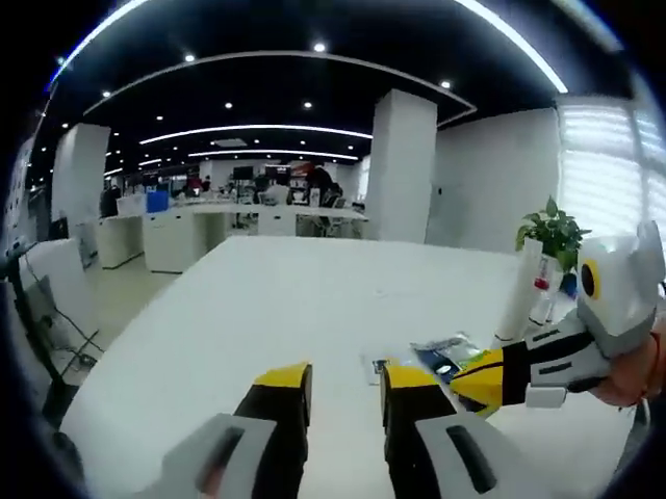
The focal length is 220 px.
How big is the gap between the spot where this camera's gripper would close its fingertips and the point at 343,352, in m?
0.172

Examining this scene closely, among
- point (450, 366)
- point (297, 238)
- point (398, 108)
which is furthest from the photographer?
point (398, 108)

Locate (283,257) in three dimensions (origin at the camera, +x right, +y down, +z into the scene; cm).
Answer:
(-18.2, -1.9, 66.7)

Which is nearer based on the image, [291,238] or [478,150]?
[291,238]

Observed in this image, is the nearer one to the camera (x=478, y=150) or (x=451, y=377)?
(x=451, y=377)

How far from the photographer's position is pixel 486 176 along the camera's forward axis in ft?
7.663

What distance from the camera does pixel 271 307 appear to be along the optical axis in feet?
1.230

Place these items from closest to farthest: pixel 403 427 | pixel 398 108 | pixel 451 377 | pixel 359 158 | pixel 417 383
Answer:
pixel 403 427, pixel 417 383, pixel 451 377, pixel 398 108, pixel 359 158

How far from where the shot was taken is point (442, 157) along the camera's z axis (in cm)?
320.0

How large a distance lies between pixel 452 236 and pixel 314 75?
3126 mm

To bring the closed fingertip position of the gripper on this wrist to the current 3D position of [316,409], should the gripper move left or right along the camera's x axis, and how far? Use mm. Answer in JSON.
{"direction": "left", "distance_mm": 23}

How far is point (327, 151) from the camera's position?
4801 millimetres

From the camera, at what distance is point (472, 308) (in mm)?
435

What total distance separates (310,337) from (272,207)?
225.6cm

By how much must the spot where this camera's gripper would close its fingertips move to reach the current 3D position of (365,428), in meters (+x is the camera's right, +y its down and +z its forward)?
(0.025, 0.109, 0.043)

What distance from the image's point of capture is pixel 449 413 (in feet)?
0.206

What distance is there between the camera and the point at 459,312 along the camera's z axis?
0.413 metres

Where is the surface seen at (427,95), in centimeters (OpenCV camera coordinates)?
(124.1, -246.0, 233.5)

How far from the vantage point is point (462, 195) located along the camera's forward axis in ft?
9.197

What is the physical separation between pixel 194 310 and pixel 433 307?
1.539 feet

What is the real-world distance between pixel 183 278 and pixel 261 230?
189.4 centimetres

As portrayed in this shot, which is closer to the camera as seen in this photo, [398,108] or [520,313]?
[520,313]

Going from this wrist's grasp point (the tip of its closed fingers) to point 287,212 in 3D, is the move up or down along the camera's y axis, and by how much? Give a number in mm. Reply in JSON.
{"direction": "up", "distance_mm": 587}

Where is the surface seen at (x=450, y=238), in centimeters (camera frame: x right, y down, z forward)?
(165.6, -38.2, 308.3)

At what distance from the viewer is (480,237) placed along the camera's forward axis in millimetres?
2505

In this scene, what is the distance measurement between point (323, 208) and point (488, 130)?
9.067 feet

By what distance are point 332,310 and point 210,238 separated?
289.7cm
